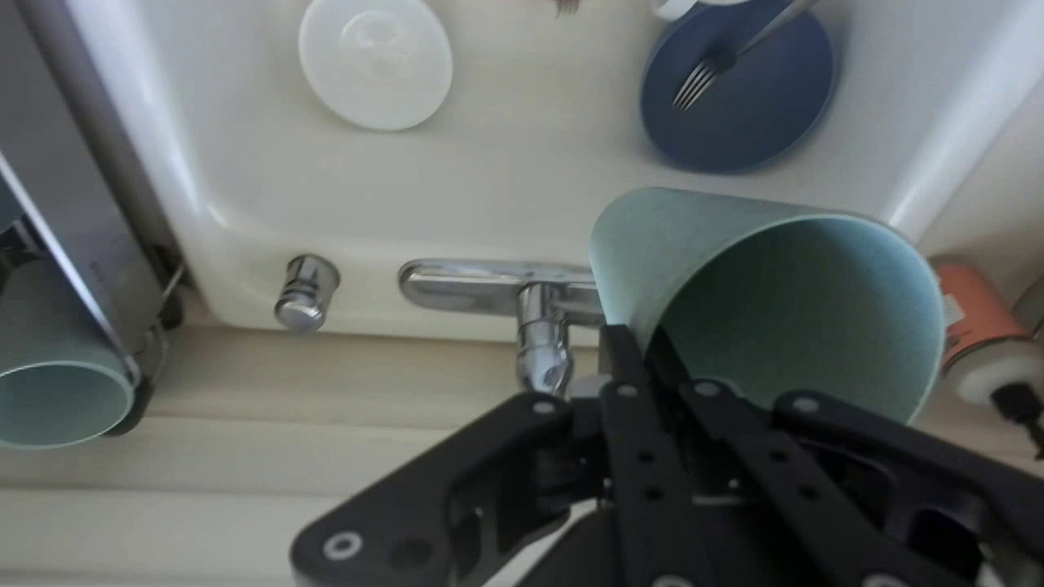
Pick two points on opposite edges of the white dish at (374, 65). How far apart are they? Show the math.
True size ≈ 14.1 cm
Edges: (301, 65), (453, 65)
Size in the image = 453 - 301 = 152 px
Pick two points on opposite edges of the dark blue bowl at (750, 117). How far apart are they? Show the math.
True size ≈ 19.7 cm
Edges: (641, 87), (833, 87)
Size in the image = 833 - 641 = 192 px
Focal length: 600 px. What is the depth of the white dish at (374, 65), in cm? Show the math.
Depth = focal length · true size / size in the image = 600 · 14.1 / 152 = 55.7 cm
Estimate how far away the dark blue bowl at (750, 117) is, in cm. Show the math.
Depth = focal length · true size / size in the image = 600 · 19.7 / 192 = 61.6 cm
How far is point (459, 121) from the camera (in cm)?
63.5
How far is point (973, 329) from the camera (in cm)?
62.1
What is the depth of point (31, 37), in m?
0.34
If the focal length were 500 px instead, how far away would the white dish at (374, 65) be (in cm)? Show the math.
Depth = focal length · true size / size in the image = 500 · 14.1 / 152 = 46.4 cm
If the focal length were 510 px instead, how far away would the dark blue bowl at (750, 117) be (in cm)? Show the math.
Depth = focal length · true size / size in the image = 510 · 19.7 / 192 = 52.3 cm
